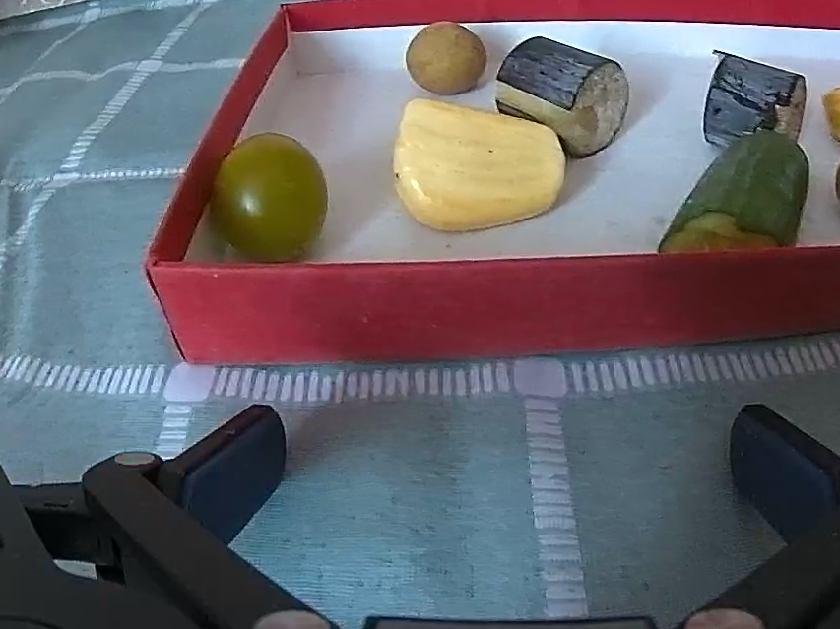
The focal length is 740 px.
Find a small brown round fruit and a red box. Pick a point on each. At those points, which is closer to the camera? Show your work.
Small brown round fruit: at (448, 59), depth ≈ 28.1 cm
Red box: at (306, 312), depth ≈ 16.5 cm
Comparison: 16.5 < 28.1
Answer: red box
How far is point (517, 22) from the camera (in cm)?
32.0
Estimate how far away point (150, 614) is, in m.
0.06
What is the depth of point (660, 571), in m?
0.14
